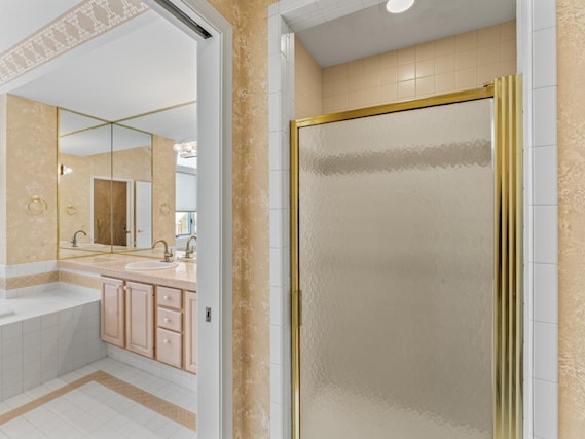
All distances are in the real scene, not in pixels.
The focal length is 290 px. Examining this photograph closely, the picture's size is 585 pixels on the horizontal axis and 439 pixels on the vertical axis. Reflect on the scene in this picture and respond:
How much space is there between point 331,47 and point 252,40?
3.64ft

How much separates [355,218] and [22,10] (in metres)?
2.52

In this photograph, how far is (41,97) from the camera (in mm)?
2782

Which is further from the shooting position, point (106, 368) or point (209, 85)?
point (106, 368)

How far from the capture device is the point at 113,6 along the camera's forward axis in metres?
1.70

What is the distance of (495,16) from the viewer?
1841 millimetres

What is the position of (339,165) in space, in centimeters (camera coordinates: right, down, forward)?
(19, -22, 115)

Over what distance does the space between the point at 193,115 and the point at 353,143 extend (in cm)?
207

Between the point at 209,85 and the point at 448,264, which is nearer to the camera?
the point at 448,264

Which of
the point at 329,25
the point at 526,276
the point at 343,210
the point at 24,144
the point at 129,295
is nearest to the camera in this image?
the point at 526,276

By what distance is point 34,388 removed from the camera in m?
2.18

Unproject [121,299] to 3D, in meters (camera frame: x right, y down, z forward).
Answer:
(-1.43, 0.67, 2.40)

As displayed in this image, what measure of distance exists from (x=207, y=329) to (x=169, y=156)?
2.19m

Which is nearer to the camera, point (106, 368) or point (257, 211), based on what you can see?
point (257, 211)

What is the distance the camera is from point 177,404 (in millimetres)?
2049

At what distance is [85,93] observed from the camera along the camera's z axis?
2.67m

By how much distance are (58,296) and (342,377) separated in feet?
9.77

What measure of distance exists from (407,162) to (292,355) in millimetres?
887

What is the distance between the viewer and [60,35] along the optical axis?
203 cm

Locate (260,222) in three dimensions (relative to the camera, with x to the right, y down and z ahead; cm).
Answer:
(-14, 1, 123)

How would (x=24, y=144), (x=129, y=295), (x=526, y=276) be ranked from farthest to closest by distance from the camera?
1. (x=24, y=144)
2. (x=129, y=295)
3. (x=526, y=276)

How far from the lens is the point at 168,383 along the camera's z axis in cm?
229

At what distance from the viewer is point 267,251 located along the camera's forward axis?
3.96ft
